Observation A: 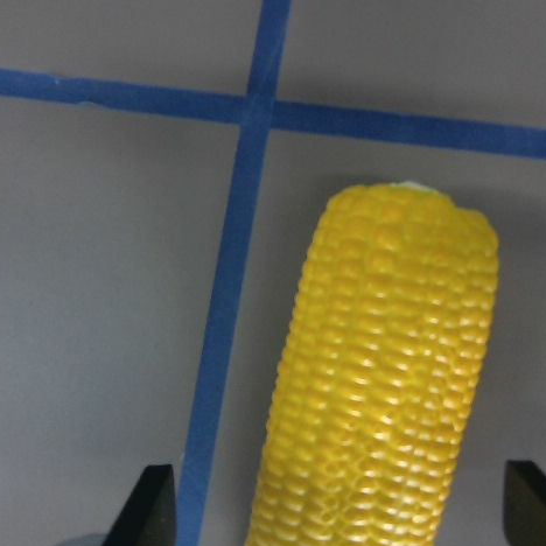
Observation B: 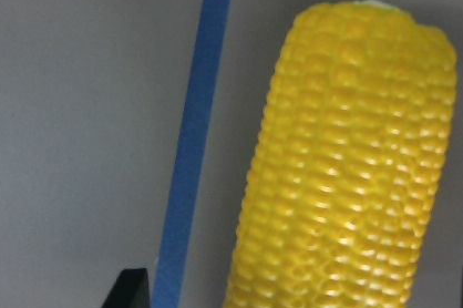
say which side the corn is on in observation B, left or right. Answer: right
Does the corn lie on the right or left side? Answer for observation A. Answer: right
